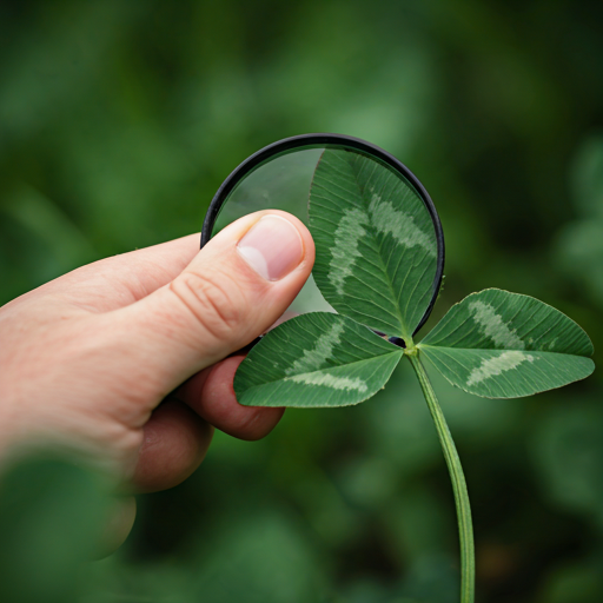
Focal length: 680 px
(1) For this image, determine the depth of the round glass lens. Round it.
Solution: Around 18 cm.
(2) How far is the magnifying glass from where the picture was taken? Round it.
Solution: Estimated at 20 cm.
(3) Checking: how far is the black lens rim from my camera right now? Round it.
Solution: Roughly 19 cm.
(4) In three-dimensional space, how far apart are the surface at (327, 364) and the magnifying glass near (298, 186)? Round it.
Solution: ~5 cm
